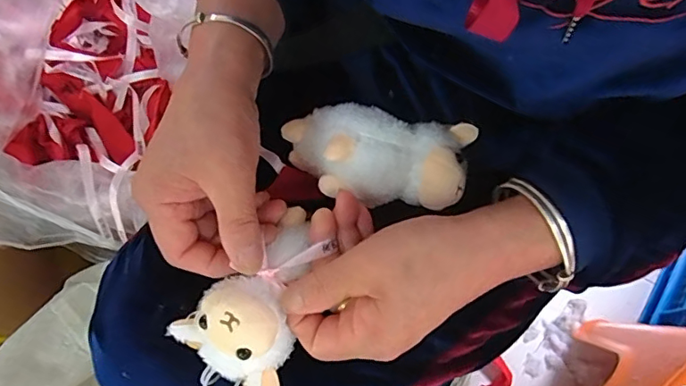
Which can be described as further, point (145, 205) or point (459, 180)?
point (459, 180)

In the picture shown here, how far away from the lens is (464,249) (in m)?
0.268

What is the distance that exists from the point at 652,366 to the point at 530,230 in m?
0.333

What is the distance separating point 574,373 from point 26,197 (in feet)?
2.429

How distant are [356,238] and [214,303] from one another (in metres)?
0.094

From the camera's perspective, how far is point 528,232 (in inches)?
10.59

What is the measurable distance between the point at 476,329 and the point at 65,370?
1.561 feet

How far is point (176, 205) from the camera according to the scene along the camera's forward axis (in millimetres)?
289

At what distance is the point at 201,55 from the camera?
0.297 meters

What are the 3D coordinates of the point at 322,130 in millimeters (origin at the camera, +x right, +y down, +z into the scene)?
(-14, -42, 340)

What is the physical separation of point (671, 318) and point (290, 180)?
0.603m

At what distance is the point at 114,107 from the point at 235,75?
340 mm

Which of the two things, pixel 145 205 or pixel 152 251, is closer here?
pixel 145 205

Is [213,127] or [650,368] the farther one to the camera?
[650,368]

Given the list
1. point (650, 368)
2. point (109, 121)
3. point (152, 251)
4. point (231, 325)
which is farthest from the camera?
point (109, 121)

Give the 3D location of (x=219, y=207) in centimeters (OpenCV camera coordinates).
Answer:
(-7.0, 0.8, 28.7)

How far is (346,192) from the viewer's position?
1.026 ft

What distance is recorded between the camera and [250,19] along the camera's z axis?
0.324 meters

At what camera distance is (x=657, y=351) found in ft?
1.677

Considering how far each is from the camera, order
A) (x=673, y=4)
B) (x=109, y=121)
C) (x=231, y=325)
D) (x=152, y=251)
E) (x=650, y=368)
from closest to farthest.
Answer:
(x=673, y=4) → (x=231, y=325) → (x=152, y=251) → (x=650, y=368) → (x=109, y=121)

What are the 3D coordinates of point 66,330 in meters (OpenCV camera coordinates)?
(-0.291, 0.144, 0.533)

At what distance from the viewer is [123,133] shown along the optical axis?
22.16 inches

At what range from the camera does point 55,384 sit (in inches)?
22.84
